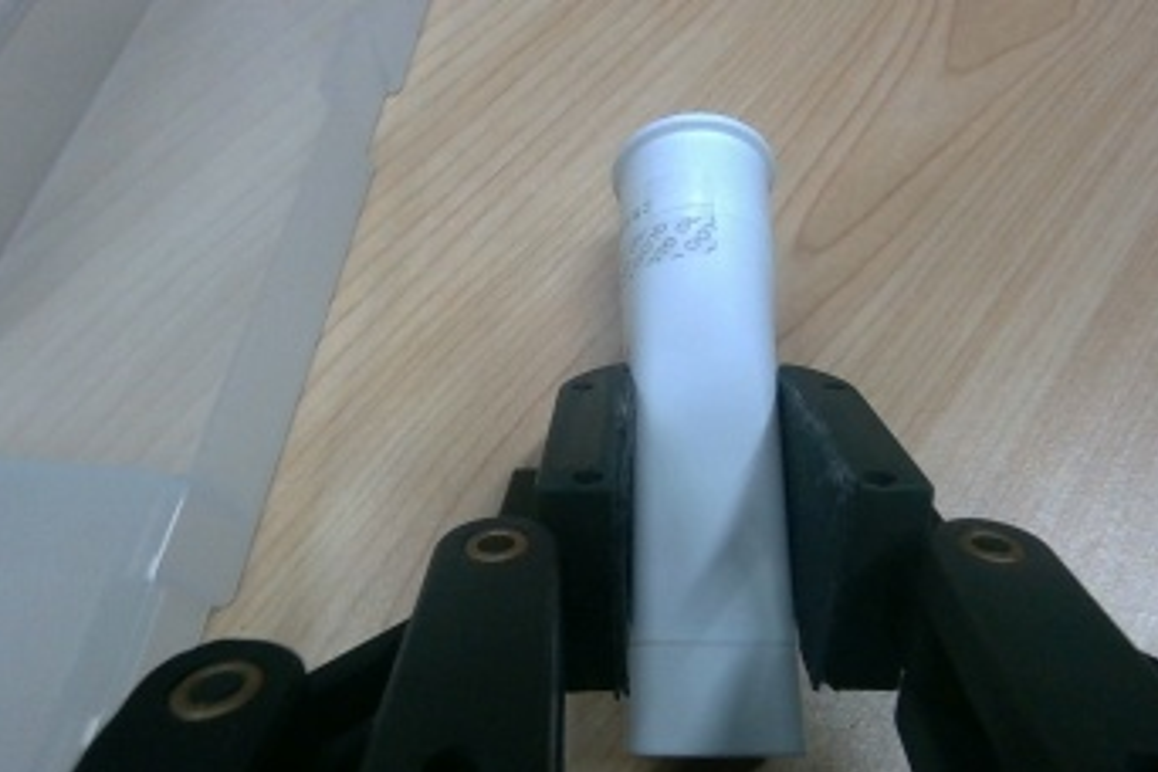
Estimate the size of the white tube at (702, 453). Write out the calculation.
Actual span ≈ 7.5 cm
Opposite edges: (687, 113), (717, 755)
Apparent span = sqrt((717 - 687)^2 + (755 - 113)^2) = 643 px
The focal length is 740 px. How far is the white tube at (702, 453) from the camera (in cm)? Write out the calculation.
Depth = focal length * actual span / apparent span = 740 * 7.5 / 643 = 8.6 cm
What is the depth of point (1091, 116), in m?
0.145
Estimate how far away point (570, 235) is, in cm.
13.7
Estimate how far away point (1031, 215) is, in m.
0.135
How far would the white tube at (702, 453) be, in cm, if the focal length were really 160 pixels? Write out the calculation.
Depth = focal length * actual span / apparent span = 160 * 7.5 / 643 = 1.9 cm
